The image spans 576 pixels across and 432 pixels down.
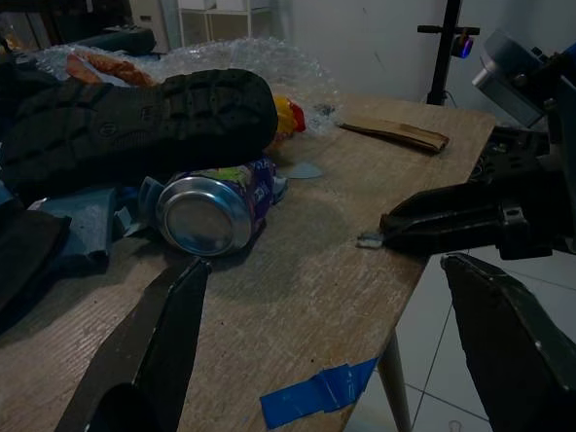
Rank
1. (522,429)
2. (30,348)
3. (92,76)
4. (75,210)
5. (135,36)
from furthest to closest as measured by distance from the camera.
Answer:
(135,36)
(92,76)
(75,210)
(30,348)
(522,429)

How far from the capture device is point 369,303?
0.22 m

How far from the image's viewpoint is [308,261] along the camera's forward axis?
250 millimetres

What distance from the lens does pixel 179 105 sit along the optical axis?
0.867 ft

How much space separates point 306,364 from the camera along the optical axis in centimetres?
18.9

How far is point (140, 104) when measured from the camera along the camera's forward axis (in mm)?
271

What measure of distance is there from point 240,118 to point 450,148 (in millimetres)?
244

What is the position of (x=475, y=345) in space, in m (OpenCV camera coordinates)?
(0.042, 0.029, 0.087)

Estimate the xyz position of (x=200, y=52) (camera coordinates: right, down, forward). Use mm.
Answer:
(-88, -165, 404)

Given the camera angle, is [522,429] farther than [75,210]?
No

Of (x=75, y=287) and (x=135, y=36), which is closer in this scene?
(x=75, y=287)

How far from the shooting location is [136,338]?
7.0 centimetres

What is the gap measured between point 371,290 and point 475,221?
7.5 centimetres

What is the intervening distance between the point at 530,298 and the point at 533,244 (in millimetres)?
172

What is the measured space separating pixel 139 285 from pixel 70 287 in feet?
0.13

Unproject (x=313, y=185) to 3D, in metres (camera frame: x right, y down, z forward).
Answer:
(0.022, -0.026, 0.336)

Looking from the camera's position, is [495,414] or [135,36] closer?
[495,414]

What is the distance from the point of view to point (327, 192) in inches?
12.80

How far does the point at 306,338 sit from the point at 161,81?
0.936 feet

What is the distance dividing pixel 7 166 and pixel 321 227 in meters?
0.21

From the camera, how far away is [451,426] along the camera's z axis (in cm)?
87.9

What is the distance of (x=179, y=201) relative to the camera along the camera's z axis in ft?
0.75

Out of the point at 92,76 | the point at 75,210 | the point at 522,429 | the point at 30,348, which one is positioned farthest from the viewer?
the point at 92,76
